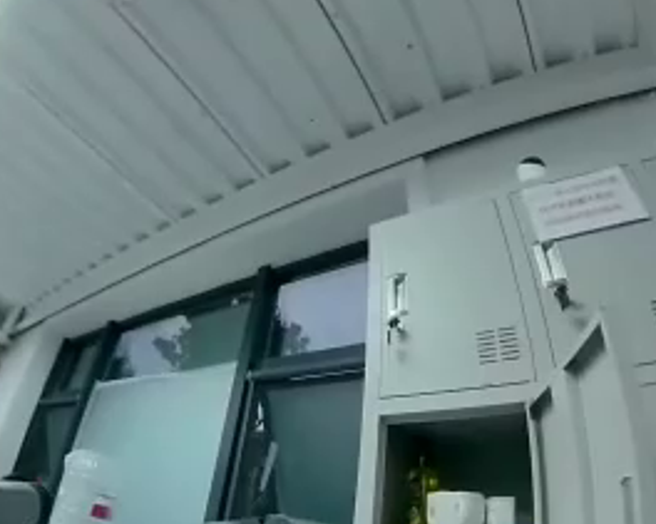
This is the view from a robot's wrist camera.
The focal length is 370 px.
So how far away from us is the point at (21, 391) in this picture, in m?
The point at (21, 391) sits about 2.680 meters away.
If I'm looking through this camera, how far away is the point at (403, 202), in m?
The depth is 1.871 meters.
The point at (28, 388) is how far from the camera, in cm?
It's roughly 276.1 centimeters from the lens.
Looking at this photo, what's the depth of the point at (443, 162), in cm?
Depth: 173.1 centimeters.
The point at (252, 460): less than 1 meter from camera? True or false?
false
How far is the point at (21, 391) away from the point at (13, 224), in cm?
Approximately 162.4 centimeters.
